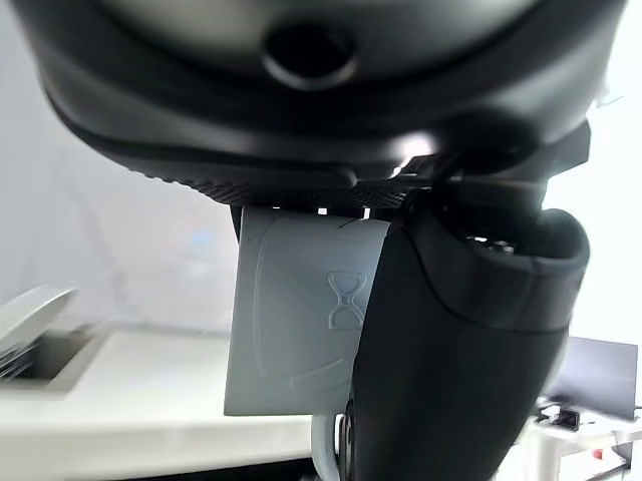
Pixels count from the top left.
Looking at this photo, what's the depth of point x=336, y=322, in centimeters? roughly 10 centimeters
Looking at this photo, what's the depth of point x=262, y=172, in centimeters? roughly 6 centimeters
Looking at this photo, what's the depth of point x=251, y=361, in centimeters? roughly 9 centimeters
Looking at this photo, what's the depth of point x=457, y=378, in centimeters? roughly 6 centimeters
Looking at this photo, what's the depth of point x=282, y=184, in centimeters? roughly 6 centimeters
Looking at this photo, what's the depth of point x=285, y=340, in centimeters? roughly 9 centimeters
